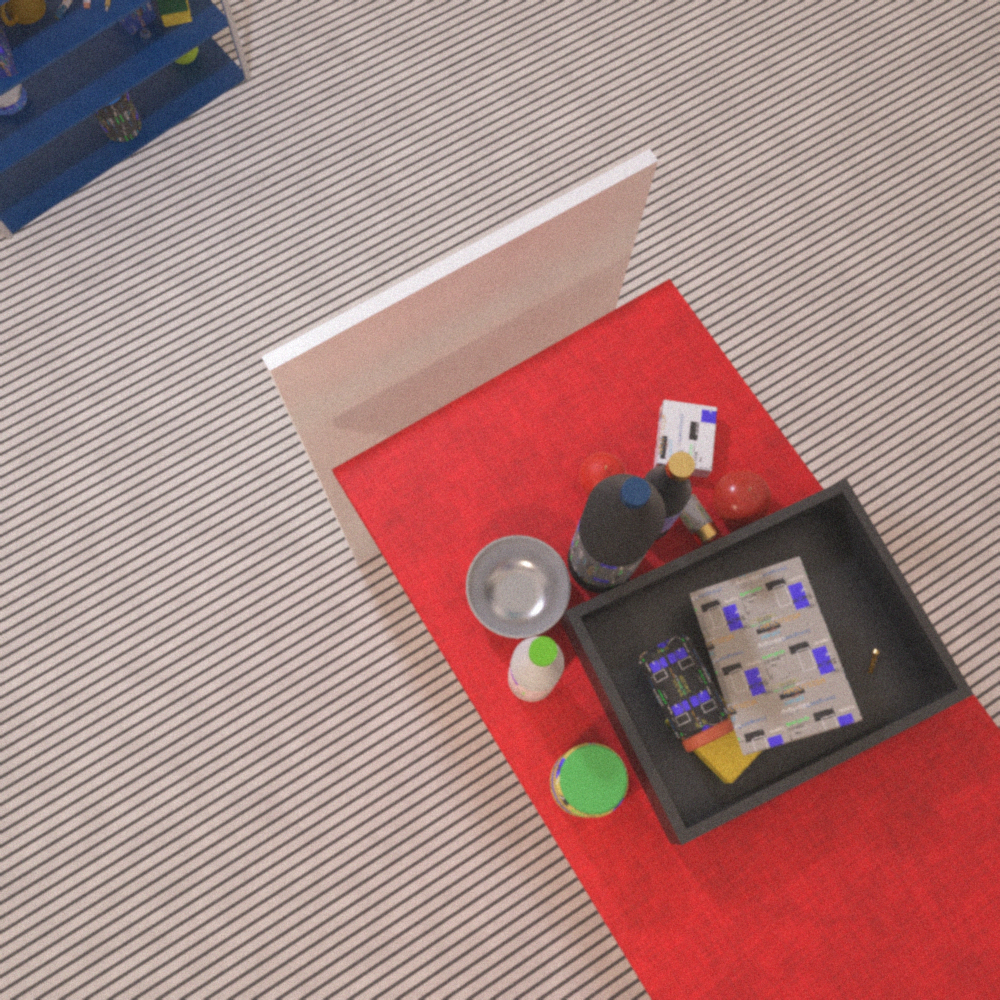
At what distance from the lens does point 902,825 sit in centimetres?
129.7

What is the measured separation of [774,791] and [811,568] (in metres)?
0.305

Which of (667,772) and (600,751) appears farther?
(667,772)

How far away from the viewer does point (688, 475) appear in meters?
1.175

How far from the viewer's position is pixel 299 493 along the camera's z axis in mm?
2292

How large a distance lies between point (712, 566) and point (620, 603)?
13.4cm

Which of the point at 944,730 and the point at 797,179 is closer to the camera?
the point at 944,730

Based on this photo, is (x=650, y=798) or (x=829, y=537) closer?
(x=650, y=798)

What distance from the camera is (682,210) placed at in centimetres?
251.5

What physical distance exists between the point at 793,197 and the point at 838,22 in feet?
1.742

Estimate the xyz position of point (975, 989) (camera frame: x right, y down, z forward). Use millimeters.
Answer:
(560, 577, 1246)

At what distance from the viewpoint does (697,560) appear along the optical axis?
1308mm

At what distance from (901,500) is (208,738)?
1.559 meters

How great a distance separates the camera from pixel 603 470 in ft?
4.455

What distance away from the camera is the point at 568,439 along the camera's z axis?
1429mm

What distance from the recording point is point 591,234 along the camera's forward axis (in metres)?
1.458

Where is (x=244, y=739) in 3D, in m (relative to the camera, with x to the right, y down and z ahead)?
(-0.517, 0.485, 2.142)
